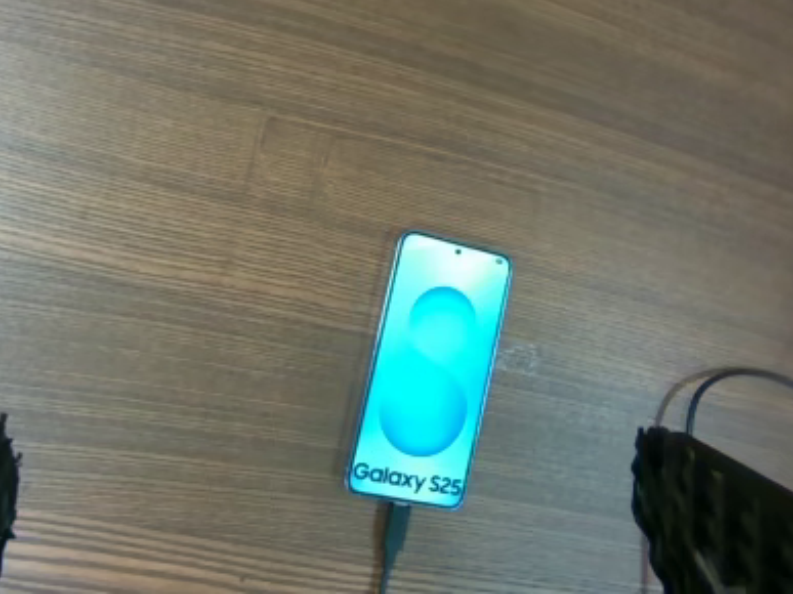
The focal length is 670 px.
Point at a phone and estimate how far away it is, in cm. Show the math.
Location: (447, 289)
Edge pixels: (401, 501), (458, 245)
Span in the image = sqrt((458 - 401)**2 + (501 - 245)**2) = 262 px
Real span ~ 14.5 cm
Depth = focal length * real span / span in the image = 670 * 14.5 / 262 = 37.1 cm
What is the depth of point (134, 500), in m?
0.334
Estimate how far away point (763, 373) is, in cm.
44.1
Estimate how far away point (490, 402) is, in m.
0.388
